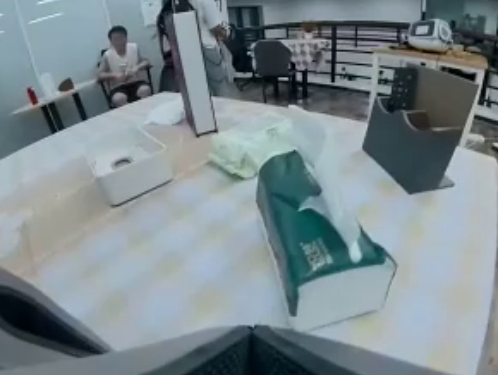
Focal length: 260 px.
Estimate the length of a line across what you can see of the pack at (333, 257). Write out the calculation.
True size: about 14.1 cm
Edges: (306, 165), (351, 317)
Size in pixels = sqrt((351 - 306)^2 + (317 - 165)^2) = 159 px
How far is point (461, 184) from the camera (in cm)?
35.8
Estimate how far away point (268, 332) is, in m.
0.098
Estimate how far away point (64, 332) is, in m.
0.119
